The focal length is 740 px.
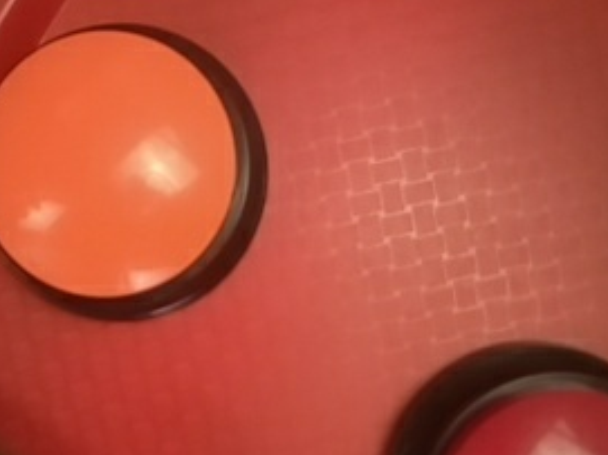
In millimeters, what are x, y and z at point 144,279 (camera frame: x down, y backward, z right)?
(13, -190, -41)

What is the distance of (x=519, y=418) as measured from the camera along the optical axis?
195mm

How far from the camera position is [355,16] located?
0.764 ft

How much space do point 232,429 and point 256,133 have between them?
0.293 feet

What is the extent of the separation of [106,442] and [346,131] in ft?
0.396

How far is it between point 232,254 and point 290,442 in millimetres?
64

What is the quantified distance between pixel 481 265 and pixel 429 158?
36 millimetres

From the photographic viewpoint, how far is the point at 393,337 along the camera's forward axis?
228 millimetres

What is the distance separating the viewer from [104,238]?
0.616ft

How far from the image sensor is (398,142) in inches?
9.12

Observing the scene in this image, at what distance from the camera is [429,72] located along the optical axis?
23.3 cm

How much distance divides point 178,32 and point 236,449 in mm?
129

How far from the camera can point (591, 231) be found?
23.4 centimetres

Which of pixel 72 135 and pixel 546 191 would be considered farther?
pixel 546 191

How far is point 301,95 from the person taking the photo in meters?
0.231

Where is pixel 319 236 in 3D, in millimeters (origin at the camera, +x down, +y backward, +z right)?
(2, -228, 5)

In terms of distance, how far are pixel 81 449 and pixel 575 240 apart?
0.541 ft

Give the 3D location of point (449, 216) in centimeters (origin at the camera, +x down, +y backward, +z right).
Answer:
(-0.3, -23.1, 4.4)

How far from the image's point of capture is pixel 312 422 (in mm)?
225

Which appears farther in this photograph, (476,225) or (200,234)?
(476,225)

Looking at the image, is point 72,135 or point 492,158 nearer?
point 72,135
